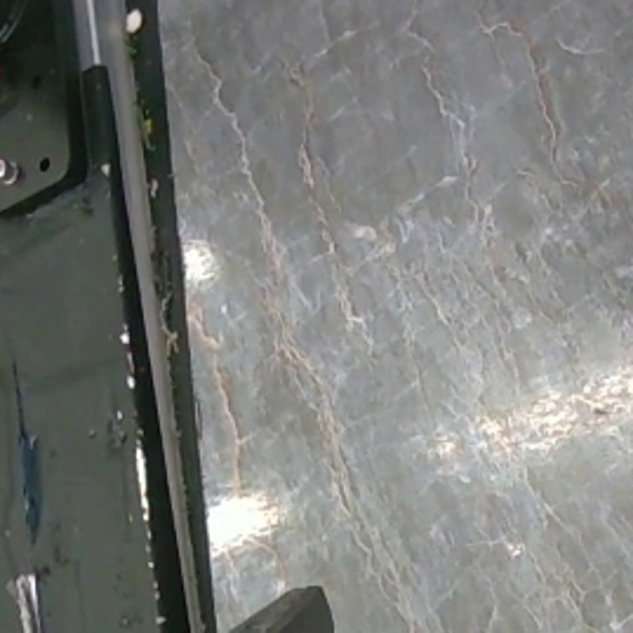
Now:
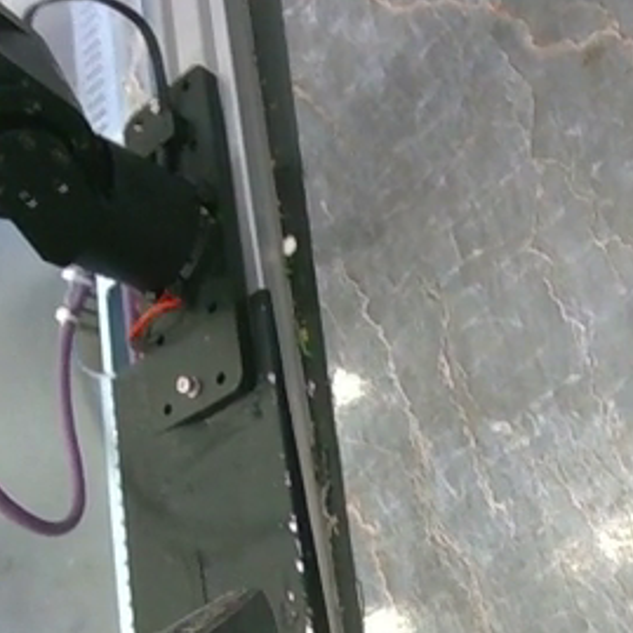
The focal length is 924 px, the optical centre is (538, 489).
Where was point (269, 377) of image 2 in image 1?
[103, 168]
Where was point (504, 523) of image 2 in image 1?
[362, 339]
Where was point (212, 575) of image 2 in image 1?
[31, 391]
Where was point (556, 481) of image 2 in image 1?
[422, 293]
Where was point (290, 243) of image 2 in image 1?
[135, 18]
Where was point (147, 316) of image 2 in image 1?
out of view
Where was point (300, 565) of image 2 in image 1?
[131, 381]
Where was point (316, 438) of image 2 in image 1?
[157, 244]
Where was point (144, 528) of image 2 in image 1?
out of view
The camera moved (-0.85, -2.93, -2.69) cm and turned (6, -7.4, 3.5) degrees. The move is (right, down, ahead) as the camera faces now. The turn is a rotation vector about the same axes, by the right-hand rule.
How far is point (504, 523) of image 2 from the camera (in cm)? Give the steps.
Match in image 1: (362, 339)
Lens distortion: small
With the camera's turn undone = (362, 339) rotated by (-6, 7.4, -3.5) degrees = (479, 446)
Shift in y = 446 − 523 = -77 px
Pixels from centre = 446 − 489 = -43 px
Depth = (focal length × move down − pixels from centre × move ahead) / shift = (924 × (-2.93) − (-43) × (-2.69)) / (-77) = (-2707.32 − 115.67) / (-77) = -2822.99 / (-77) = 36.7 cm
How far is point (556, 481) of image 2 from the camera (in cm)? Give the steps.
Match in image 1: (422, 293)
Lens distortion: small
With the camera's turn undone = (422, 293) rotated by (-6, 7.4, -3.5) degrees = (534, 397)
Shift in y = 397 − 481 = -84 px
Pixels from centre = 397 − 489 = -92 px
Depth = (focal length × move down − pixels from centre × move ahead) / shift = (924 × (-2.93) − (-92) × (-2.69)) / (-84) = (-2707.32 − 247.48) / (-84) = -2954.8 / (-84) = 35.2 cm
